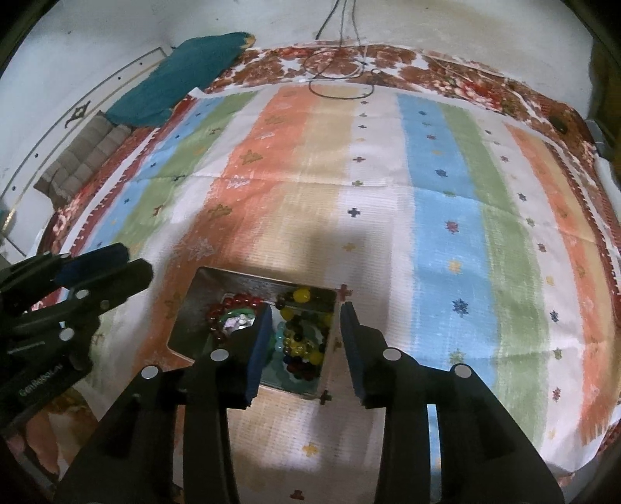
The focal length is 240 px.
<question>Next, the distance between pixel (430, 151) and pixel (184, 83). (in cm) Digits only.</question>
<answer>79.8</answer>
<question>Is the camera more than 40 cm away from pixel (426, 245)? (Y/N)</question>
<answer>N</answer>
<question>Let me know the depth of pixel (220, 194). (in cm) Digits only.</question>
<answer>35.2</answer>
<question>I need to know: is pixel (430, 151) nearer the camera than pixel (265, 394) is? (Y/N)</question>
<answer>N</answer>
